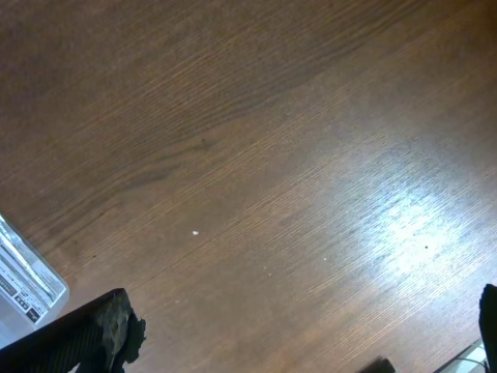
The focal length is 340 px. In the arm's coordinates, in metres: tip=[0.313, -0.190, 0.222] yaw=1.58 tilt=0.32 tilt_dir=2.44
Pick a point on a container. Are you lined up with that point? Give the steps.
Container: at (17, 290)
Going straight down, the gripper lands at: (243, 177)
Gap right in the picture ≈ -0.169 m
Gap up in the picture ≈ -0.069 m
Picture right, in the arm's axes = (cos(yaw), sin(yaw)) = (cos(1.58), sin(1.58)) = (-0.009, 1.000)
Picture up, in the arm's axes = (-sin(yaw), cos(yaw)) = (-1.000, -0.009)
Move = gap right × picture right + gap up × picture up = -0.169 × (-0.009, 1.000) + (-0.069) × (-1.000, -0.009) = (0.071, -0.168) m
Goal = tip + move = (0.313, -0.190) + (0.071, -0.168) = (0.384, -0.358) m
Length of the move = √(0.071² + (-0.168)²) = 0.182 m
Lined up (within 0.02 m)? 0.182 ≥ 0.02, so no
